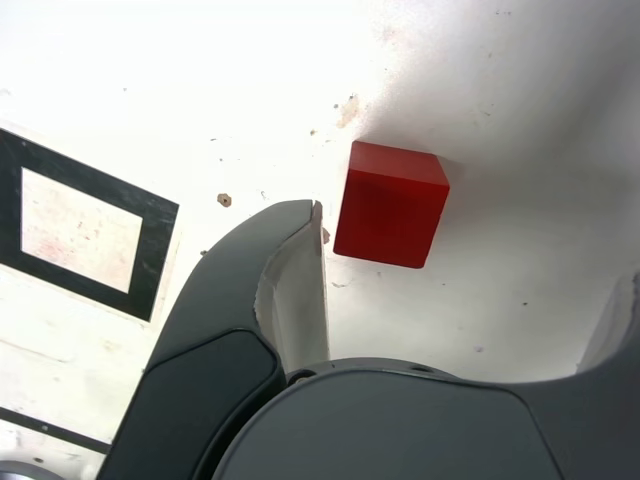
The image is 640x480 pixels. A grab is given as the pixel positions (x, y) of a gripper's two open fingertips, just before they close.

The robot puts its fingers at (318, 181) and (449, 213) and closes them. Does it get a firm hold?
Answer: Yes

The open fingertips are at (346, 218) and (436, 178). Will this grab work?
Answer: No

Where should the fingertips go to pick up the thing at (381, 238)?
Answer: [[320, 181], [451, 205]]

